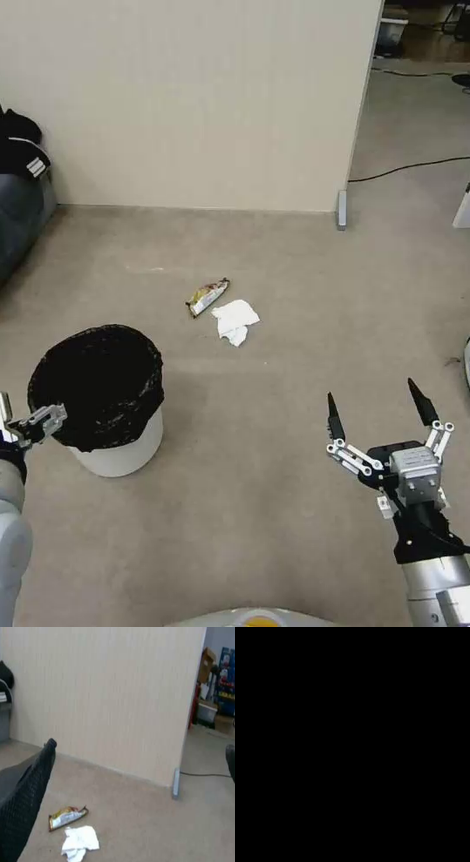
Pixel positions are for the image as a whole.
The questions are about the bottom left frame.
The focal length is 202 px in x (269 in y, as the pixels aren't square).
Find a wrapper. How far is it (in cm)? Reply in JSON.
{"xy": [66, 816], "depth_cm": 84.4}
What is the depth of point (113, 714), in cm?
132.9
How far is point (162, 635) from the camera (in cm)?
120.0
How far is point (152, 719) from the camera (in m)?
1.302
